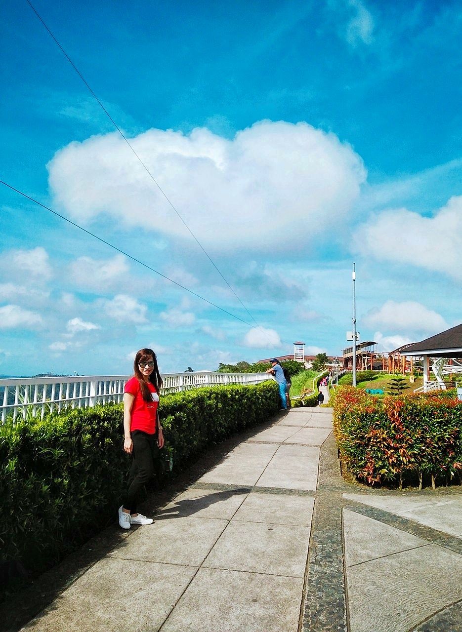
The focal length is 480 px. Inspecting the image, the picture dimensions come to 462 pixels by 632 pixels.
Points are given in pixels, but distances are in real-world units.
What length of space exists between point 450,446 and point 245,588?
4.43 metres

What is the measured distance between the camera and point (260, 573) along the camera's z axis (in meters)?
3.77

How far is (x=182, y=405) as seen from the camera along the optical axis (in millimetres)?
7289

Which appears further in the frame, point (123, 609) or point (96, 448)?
point (96, 448)

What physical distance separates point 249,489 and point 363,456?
166 centimetres

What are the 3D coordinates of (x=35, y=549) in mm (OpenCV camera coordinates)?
(-1538, 1835, 3762)

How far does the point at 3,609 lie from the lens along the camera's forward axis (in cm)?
329

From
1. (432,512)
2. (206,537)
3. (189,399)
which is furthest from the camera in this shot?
(189,399)

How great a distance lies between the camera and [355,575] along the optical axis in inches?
148

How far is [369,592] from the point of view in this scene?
137 inches

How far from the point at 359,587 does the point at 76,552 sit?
241 cm

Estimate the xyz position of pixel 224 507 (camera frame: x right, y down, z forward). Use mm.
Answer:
(-80, 2218, 5531)

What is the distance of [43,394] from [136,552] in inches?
90.3

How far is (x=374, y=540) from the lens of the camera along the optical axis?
14.7ft

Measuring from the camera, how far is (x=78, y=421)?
443cm

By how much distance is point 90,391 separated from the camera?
6797 mm

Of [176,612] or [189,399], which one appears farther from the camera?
[189,399]

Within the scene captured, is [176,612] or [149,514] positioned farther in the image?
[149,514]

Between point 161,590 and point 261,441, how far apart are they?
7163mm

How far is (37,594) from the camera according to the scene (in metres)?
3.50

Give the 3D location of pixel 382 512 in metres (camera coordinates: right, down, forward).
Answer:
(1.69, 2.20, 5.35)

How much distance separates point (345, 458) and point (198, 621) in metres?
4.49

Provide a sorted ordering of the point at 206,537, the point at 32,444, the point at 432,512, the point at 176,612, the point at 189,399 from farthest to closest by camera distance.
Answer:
the point at 189,399 > the point at 432,512 > the point at 206,537 > the point at 32,444 > the point at 176,612
